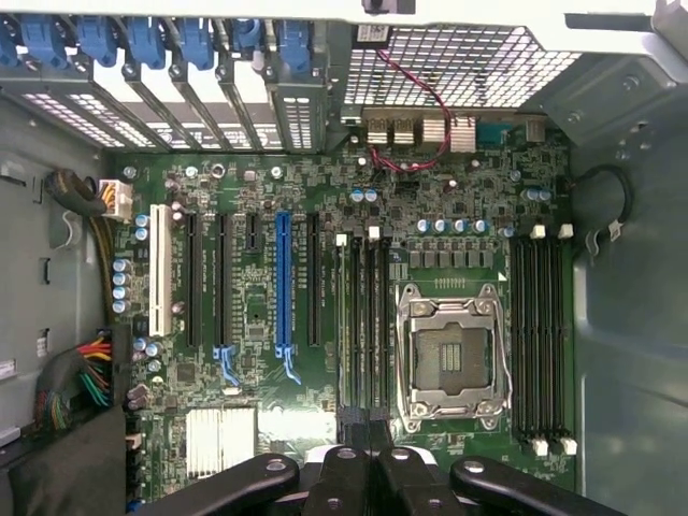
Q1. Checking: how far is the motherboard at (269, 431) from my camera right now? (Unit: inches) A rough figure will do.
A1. About 11 in.

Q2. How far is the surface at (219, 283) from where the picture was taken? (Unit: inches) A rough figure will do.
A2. The depth is 11 in.

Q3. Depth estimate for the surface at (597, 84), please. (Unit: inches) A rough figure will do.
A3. It's 8 in away.

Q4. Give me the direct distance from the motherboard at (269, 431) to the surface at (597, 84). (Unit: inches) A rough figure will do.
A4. roughly 11 in

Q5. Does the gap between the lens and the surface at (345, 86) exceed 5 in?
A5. yep

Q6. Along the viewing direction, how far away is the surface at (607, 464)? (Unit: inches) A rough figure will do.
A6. About 11 in.

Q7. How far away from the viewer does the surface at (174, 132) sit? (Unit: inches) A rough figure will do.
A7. Depth: 10 in.

